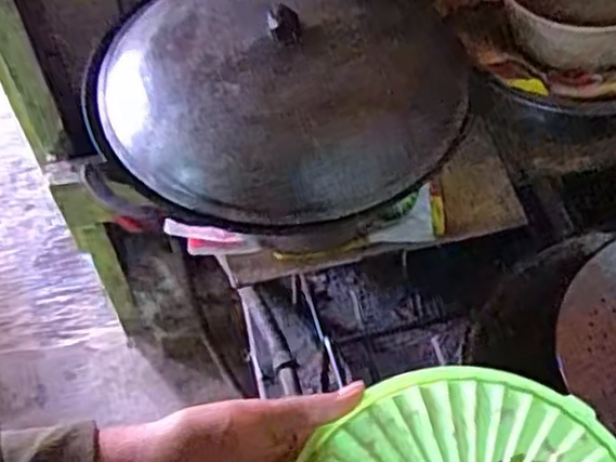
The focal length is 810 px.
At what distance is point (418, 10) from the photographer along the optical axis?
0.81m

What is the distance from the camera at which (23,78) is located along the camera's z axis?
110.5 cm

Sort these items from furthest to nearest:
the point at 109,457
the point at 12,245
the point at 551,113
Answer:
the point at 12,245, the point at 551,113, the point at 109,457

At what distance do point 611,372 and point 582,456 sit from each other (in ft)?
0.89

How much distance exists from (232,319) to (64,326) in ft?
1.59

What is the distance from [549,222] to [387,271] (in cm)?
19.5

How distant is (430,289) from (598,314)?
0.26 meters

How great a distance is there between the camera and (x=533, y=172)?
888mm

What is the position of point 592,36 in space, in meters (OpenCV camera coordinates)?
(0.283, -0.193, 0.802)

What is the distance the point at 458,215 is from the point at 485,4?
215mm

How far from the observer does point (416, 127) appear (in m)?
0.65

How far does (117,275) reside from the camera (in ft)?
4.72

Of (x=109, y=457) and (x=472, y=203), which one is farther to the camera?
(x=472, y=203)

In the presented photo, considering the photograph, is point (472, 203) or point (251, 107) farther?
point (472, 203)

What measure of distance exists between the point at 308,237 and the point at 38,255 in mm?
1308

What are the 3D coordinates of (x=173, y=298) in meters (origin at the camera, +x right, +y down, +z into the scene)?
(-0.248, 0.126, 1.521)

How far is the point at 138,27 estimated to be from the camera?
0.74 m

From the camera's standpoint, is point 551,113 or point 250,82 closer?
point 250,82

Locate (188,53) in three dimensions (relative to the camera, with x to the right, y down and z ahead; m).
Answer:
(-0.096, -0.144, 0.677)

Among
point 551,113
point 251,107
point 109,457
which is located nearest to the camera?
point 109,457

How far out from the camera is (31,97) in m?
1.13

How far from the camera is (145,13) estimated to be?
2.474ft

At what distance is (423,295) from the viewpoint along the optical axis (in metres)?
0.96
